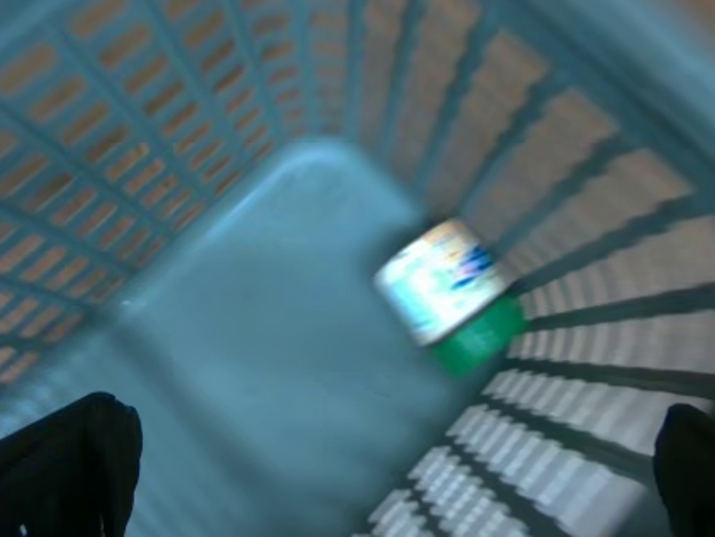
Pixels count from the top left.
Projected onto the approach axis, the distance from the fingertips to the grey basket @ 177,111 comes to 221 mm.
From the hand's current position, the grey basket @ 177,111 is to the left.
